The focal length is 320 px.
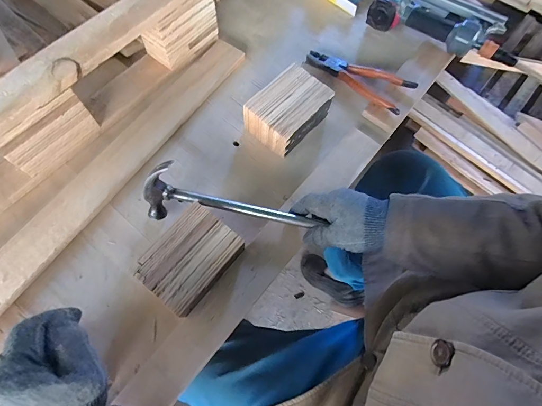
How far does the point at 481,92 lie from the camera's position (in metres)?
1.253

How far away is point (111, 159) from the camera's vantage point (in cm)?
48.6

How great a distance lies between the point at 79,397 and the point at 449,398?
0.279 m

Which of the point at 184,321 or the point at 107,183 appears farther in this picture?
the point at 107,183

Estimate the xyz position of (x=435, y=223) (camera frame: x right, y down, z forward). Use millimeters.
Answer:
(185, 23, 364)

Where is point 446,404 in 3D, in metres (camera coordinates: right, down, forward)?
(0.117, 0.135, 0.215)

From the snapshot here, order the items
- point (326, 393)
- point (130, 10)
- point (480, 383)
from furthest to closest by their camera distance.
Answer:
point (130, 10), point (326, 393), point (480, 383)

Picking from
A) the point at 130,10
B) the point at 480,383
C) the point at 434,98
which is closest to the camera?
the point at 480,383

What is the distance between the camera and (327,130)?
21.47 inches

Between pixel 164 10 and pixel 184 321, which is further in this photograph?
pixel 164 10

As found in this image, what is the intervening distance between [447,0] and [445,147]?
0.521 metres

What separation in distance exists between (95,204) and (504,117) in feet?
4.343

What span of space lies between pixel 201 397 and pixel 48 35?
634mm

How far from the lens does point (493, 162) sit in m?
1.054

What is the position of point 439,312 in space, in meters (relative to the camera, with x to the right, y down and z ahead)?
(0.157, 0.102, 0.300)

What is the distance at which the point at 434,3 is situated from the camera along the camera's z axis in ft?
2.057

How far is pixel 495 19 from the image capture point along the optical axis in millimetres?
617

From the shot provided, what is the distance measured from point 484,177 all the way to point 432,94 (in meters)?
0.348

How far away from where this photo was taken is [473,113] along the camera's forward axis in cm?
113.2

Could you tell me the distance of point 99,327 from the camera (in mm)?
419

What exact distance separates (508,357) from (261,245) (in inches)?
11.45

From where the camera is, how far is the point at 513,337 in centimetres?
24.9
